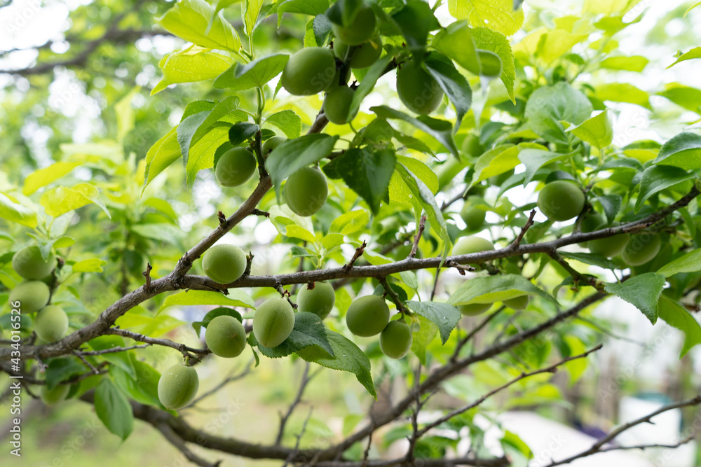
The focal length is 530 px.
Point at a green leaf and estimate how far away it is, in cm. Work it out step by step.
Position in the image: (495, 289)
Edge pixels: (453, 292), (552, 296)
Span in pixels = √((552 - 453)² + (296 - 292)²) = 99 px
Real span ≈ 6.2 cm
Depth = focal length × real span / span in pixels = 530 × 6.2 / 99 = 33.2 cm
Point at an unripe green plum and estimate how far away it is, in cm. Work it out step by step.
Position in the image: (309, 71)
Edge pixels: (283, 87), (333, 55)
Span in pixels = √((333 - 283)² + (87 - 55)²) = 59 px
Real span ≈ 2.8 cm
Depth = focal length × real span / span in pixels = 530 × 2.8 / 59 = 25.2 cm
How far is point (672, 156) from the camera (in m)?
0.338
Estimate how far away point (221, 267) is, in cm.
30.0
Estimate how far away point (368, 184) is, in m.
0.248
